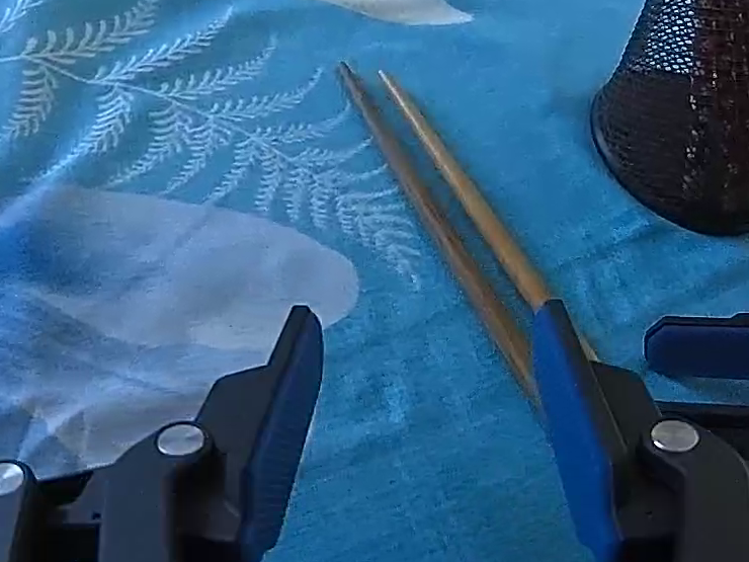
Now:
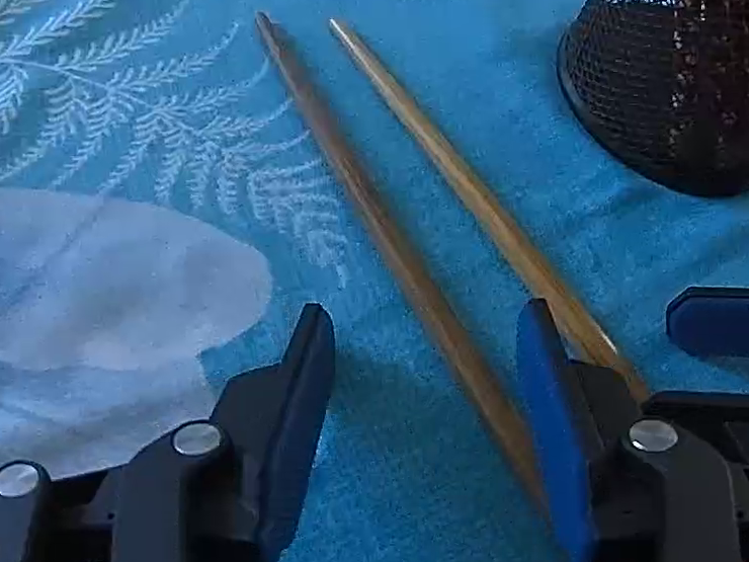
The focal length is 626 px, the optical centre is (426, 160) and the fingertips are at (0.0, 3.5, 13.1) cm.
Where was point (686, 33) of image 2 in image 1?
[700, 97]
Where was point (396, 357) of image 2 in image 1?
[459, 350]
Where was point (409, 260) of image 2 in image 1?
[474, 272]
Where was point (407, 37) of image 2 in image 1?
[466, 92]
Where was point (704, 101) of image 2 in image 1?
[713, 154]
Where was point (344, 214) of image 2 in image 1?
[418, 233]
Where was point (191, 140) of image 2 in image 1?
[286, 165]
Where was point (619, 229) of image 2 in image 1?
[641, 257]
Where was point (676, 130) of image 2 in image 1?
[689, 177]
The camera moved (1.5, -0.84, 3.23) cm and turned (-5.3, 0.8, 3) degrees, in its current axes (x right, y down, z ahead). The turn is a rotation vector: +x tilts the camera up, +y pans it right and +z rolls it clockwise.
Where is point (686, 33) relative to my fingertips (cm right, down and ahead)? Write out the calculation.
Same point in image 1: (700, 97)
Lens distortion: too large to triangulate
Estimated depth ~ 14.1 cm
Right of the camera ~ 6.4 cm
Down from the camera ~ -3.1 cm
Offset = (right, down, depth) - fingertips = (6.4, -3.1, 14.1) - (0.0, 3.5, 13.1) = (6.4, -6.6, 1.0) cm
Between the fingers? no
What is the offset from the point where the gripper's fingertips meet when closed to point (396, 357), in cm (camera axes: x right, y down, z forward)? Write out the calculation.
Same point in image 1: (459, 350)
Lens distortion: small
Corrected for the turn = (459, 350) rotated by (5.3, -0.8, -3) degrees = (458, 287)
Disparity in y = 287 - 357 = -70 px
Pixels from centre = 287 - 160 = 127 px
Depth = (focal length * move down - pixels from centre * move ahead) / disparity = (626 * (-0.84) - 127 * 3.23) / (-70) = (-525.84 - 410.21) / (-70) = -936.05 / (-70) = 13.4 cm
Right of the camera ~ -0.7 cm
Down from the camera ~ 4.4 cm
Offset = (right, down, depth) - fingertips = (-0.7, 4.4, 13.4) - (0.0, 3.5, 13.1) = (-0.7, 0.9, 0.3) cm
Between the fingers? yes
